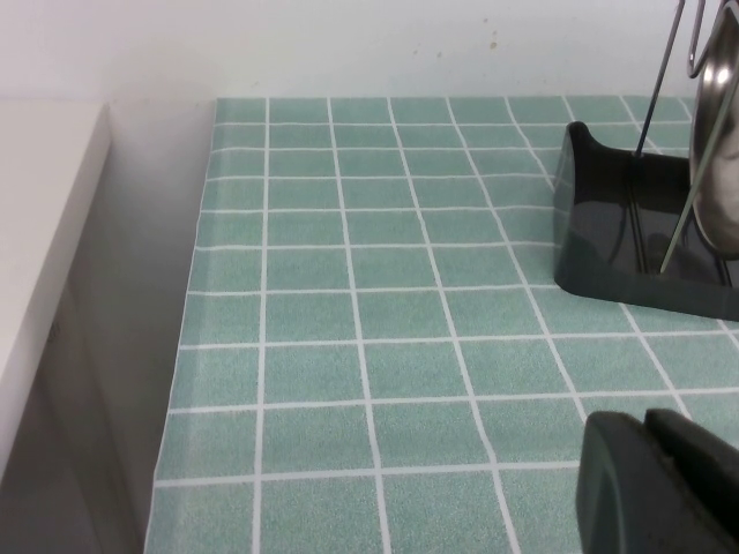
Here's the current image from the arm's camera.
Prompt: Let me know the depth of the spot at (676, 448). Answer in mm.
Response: 97mm.

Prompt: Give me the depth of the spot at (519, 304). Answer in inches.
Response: 15.6in.

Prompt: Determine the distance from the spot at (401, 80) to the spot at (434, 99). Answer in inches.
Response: 1.4in.

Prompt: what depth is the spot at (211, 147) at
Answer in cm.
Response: 51.8cm.

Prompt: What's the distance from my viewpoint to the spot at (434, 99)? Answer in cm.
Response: 60.6cm.

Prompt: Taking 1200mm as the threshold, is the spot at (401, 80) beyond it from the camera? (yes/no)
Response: No.

